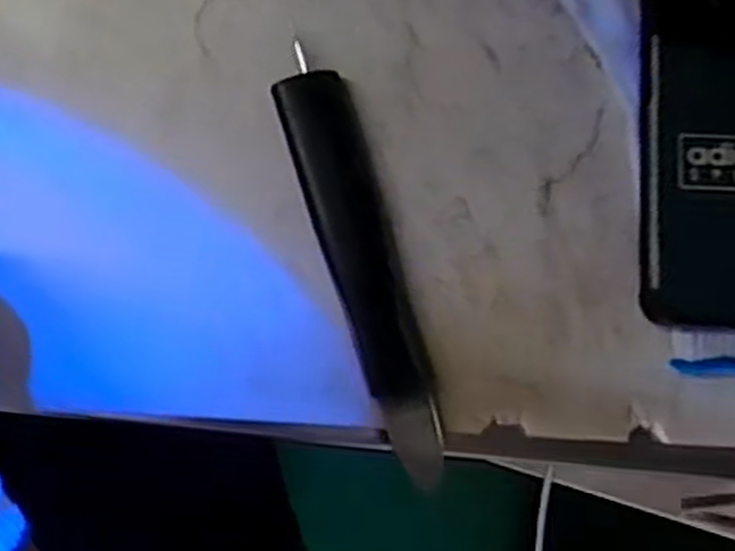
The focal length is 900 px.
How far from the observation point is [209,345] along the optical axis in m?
0.362

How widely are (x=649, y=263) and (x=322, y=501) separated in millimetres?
844

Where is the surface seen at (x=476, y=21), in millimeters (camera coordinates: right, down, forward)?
(45, -107, 391)

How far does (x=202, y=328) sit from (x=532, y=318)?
0.437 feet

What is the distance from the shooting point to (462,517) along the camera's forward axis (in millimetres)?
1040

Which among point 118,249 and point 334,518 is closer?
point 118,249

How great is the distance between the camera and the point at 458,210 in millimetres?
382

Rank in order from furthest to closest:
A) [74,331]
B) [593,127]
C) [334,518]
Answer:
[334,518] → [593,127] → [74,331]

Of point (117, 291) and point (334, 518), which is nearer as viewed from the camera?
point (117, 291)

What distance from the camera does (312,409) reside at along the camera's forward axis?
360 millimetres

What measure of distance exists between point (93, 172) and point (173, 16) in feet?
0.240

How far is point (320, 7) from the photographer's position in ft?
1.246

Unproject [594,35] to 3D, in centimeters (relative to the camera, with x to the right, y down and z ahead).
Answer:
(9.3, -10.0, 39.6)

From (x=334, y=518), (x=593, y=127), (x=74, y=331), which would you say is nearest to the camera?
(x=74, y=331)

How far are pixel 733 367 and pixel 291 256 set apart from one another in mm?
183

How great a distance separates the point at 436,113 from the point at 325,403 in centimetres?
12.9

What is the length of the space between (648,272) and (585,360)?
0.140ft

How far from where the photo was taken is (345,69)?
1.248ft

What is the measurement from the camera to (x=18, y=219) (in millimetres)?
353

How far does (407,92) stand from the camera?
0.383m

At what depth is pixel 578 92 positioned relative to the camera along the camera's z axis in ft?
1.292

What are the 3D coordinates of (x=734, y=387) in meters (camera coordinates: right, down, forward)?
(0.145, 0.045, 0.395)

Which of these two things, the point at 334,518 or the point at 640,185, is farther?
the point at 334,518
